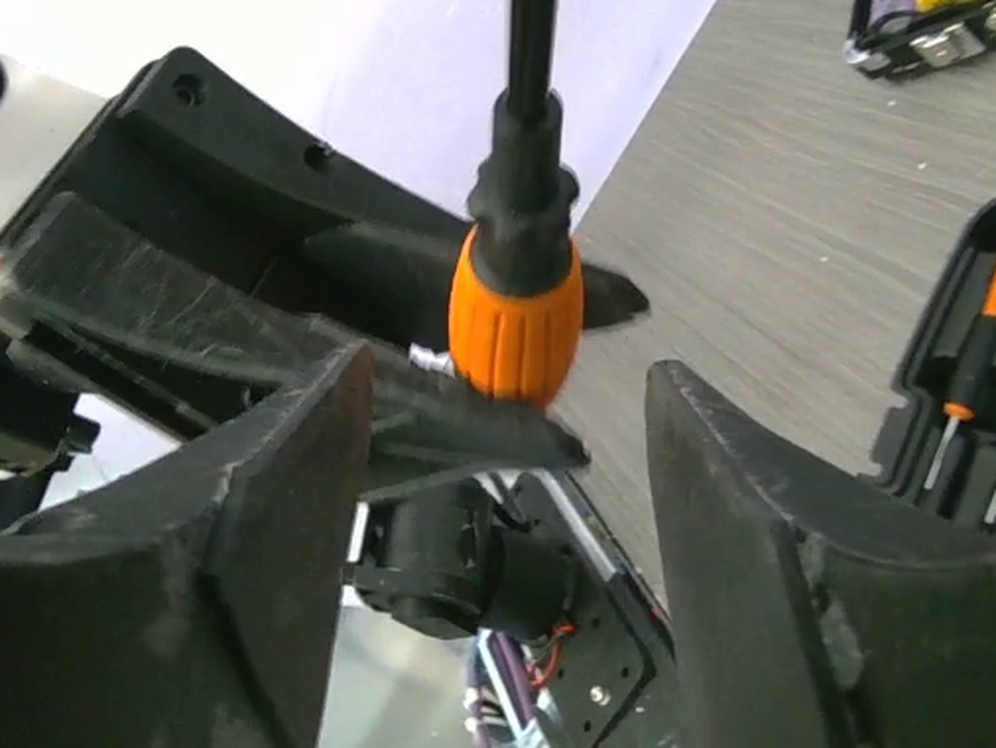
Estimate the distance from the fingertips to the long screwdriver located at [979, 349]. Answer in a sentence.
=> The fingertips are 294 millimetres from the long screwdriver located at [979, 349].
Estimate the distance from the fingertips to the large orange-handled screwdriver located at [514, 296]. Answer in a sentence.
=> The fingertips are 14 millimetres from the large orange-handled screwdriver located at [514, 296].
